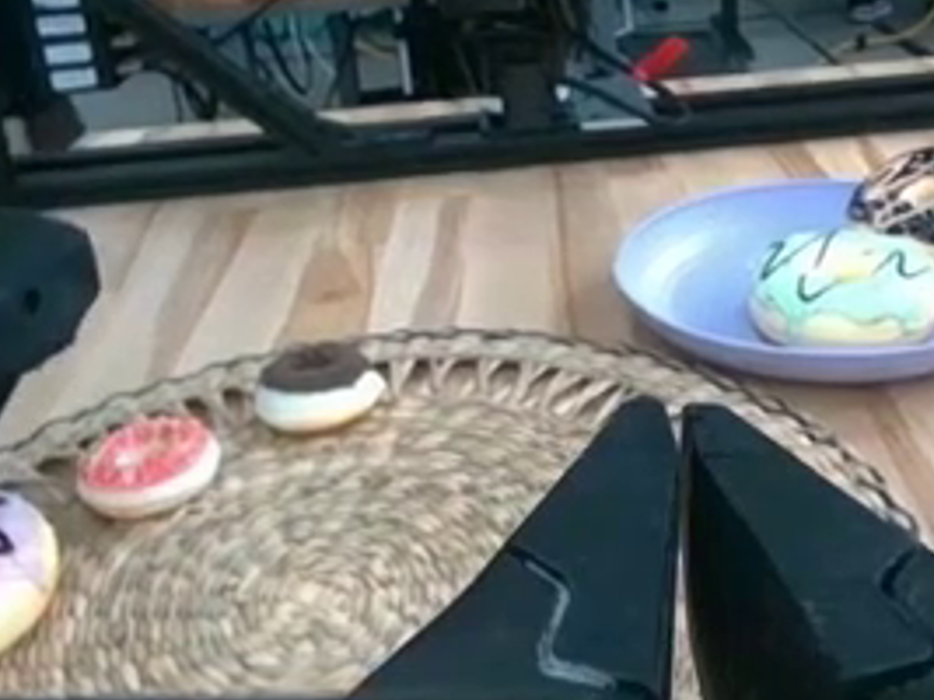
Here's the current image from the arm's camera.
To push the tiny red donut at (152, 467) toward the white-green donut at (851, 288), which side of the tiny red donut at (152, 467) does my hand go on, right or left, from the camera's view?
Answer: Left.
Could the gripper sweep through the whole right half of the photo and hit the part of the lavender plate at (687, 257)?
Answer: Yes.
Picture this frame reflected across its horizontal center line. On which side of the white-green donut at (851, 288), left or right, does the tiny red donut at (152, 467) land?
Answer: Left.
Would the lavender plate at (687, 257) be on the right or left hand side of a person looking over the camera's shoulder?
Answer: Right.
